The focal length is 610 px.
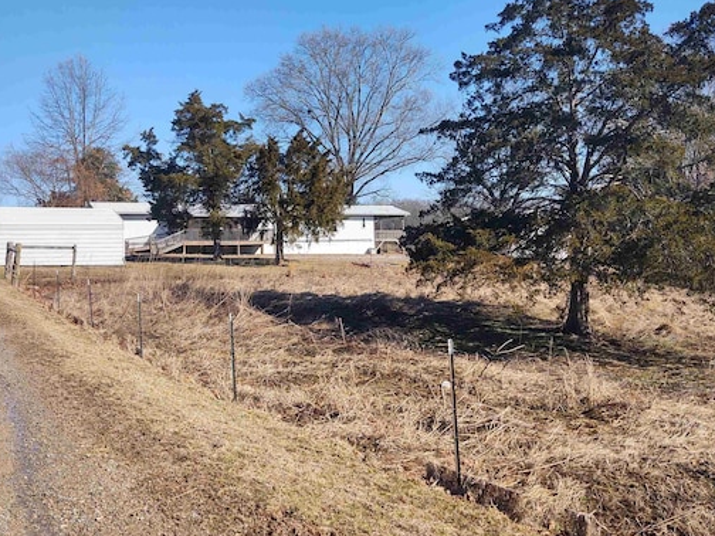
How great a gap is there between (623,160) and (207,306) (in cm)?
1103

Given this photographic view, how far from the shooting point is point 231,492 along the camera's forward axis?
4.61m

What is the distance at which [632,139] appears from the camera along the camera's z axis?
11956mm

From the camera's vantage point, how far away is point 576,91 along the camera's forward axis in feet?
41.3

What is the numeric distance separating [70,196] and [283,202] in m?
30.4

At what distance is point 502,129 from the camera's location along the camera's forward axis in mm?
13295

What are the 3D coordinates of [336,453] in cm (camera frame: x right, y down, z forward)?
(-20, 181, 601)

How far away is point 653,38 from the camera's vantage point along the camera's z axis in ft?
40.4

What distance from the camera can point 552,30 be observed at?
1296 centimetres

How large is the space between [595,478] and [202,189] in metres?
32.5

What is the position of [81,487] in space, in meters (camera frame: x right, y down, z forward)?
(-2.10, 1.67, 4.63)

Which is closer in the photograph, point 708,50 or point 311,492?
point 311,492

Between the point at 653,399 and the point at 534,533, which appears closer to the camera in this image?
the point at 534,533

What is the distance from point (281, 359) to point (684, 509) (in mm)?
7483

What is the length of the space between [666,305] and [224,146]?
85.8 feet

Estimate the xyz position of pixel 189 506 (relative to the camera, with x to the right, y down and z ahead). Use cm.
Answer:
(-120, 171, 437)

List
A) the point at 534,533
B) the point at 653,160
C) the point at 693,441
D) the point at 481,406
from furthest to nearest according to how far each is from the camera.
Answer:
the point at 653,160 → the point at 481,406 → the point at 693,441 → the point at 534,533

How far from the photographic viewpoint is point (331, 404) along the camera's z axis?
26.0 feet

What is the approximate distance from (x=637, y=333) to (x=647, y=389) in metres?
5.25

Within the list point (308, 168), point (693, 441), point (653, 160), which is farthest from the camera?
point (308, 168)

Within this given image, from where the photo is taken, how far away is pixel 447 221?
14.6 metres

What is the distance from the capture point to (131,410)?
22.1 ft
